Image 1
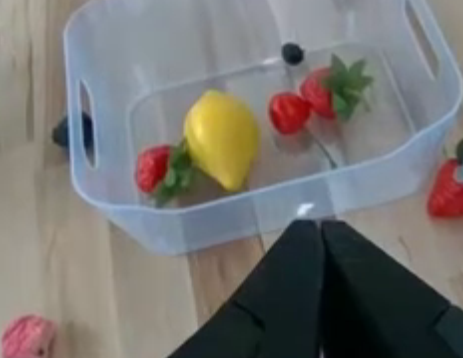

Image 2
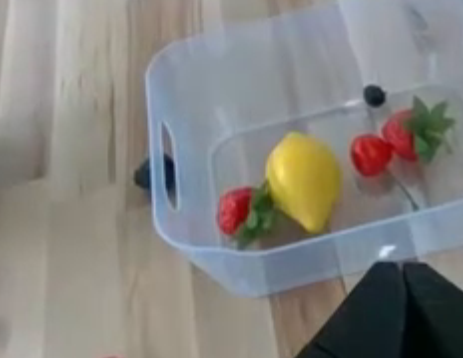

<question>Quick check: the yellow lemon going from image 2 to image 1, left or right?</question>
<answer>Left.</answer>
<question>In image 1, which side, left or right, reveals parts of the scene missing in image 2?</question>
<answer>Right.</answer>
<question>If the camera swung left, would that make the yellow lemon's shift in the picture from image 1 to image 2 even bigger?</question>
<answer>Yes.</answer>
